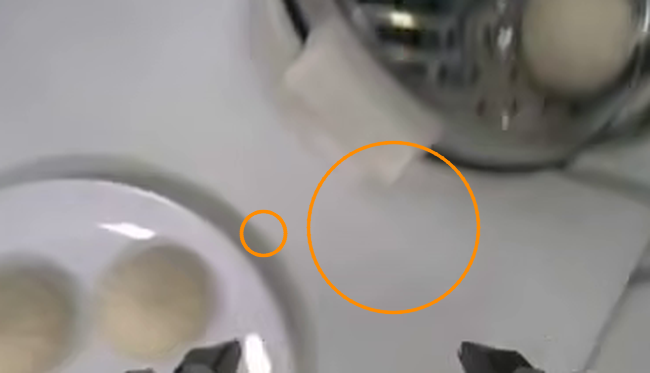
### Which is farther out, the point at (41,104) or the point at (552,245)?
My answer is the point at (552,245).

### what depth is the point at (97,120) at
425 mm from the camera.

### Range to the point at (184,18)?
It's roughly 453 mm from the lens.

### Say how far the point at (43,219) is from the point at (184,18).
184 mm or so.

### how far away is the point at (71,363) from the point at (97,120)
They're about 174 mm apart.

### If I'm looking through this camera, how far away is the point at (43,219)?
402 mm.

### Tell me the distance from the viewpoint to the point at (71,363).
It's roughly 391 mm from the lens.

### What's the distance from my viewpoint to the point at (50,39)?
About 427 mm.

